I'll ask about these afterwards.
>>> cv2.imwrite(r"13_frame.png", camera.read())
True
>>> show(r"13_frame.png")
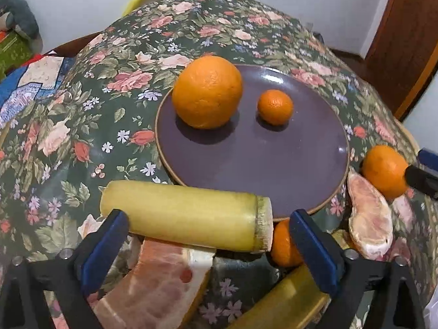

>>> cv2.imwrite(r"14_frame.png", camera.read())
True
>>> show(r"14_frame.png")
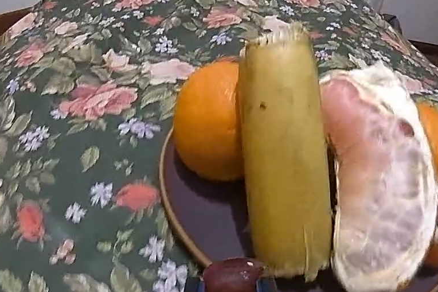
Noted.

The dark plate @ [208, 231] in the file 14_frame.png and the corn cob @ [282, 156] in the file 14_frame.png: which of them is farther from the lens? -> The dark plate.
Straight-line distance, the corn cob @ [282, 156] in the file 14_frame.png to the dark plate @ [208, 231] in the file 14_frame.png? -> 2.3 inches.
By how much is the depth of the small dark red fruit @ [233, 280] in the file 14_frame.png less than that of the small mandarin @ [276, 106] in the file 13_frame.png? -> 2.5 inches.
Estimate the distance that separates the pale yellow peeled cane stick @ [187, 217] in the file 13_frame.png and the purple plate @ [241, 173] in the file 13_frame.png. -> 3.0 inches.
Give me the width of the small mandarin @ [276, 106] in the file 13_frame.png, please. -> 1.5 inches.
